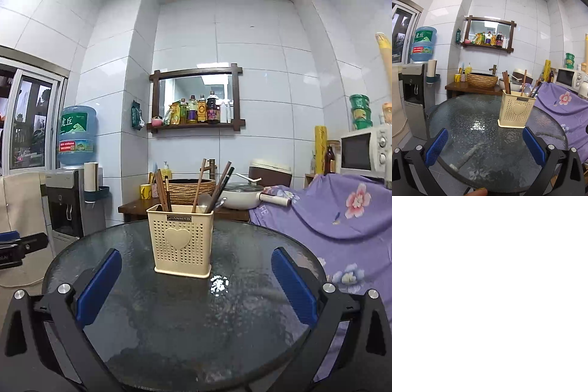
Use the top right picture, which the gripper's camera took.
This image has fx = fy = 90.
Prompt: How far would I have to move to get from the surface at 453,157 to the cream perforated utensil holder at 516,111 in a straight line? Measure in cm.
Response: Around 29.2 cm.

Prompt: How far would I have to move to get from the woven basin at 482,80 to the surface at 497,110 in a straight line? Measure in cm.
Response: Around 48.8 cm.

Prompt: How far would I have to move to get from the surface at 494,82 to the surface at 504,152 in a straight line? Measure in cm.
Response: Around 85.4 cm.

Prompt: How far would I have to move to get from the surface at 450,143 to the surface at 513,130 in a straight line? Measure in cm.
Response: Around 26.6 cm.

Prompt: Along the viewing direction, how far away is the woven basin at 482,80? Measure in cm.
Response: Looks like 95.6 cm.

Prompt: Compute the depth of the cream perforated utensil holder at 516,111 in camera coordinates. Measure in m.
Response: Roughly 0.373 m from the viewpoint.

